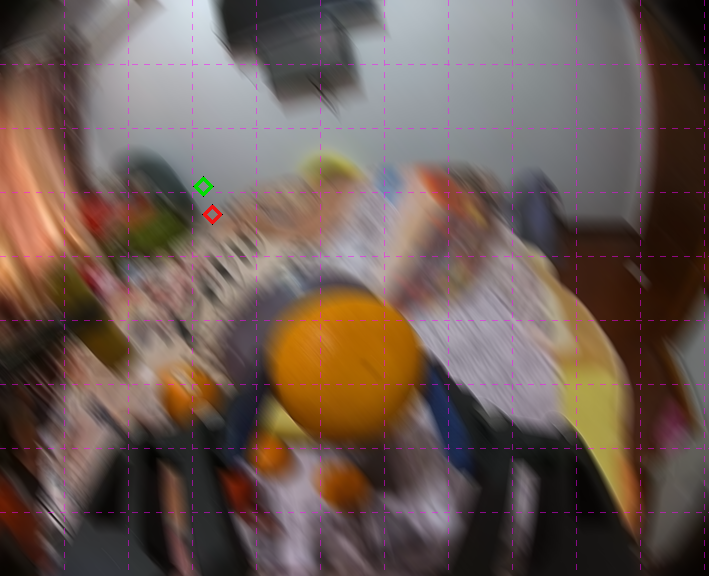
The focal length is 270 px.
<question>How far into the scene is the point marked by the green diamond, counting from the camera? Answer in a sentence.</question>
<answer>The depth is 140 cm.</answer>
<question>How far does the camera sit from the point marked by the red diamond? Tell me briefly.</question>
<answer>Roughly 152 cm.</answer>
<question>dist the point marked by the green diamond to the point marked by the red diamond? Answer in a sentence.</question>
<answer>That's roughly 19 cm.</answer>
